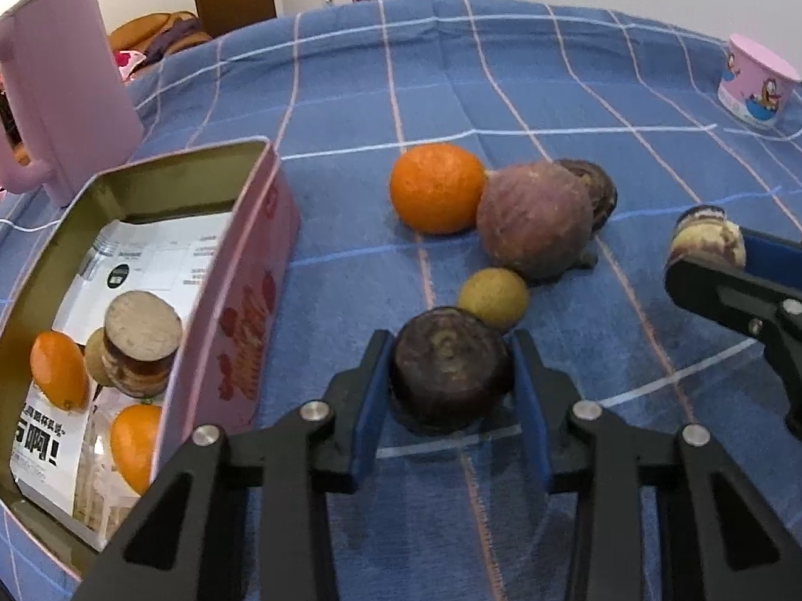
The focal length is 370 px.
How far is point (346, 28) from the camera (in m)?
0.312
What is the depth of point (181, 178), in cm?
16.8
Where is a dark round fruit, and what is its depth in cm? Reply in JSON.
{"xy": [451, 374], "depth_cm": 10.3}
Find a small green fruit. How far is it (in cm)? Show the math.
Location: (493, 298)
Edge pixels: (467, 279), (525, 312)
Size in pixels = sqrt((525 - 467)^2 + (312 - 279)^2) = 67 px
Physical size: about 2.5 cm
Depth = focal length * physical size / size in pixels = 370 * 2.5 / 67 = 13.8 cm
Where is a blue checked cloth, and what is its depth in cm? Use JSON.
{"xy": [522, 87], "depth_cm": 30.3}
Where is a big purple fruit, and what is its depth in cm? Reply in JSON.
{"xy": [538, 227], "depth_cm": 13.0}
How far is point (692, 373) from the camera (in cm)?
12.5
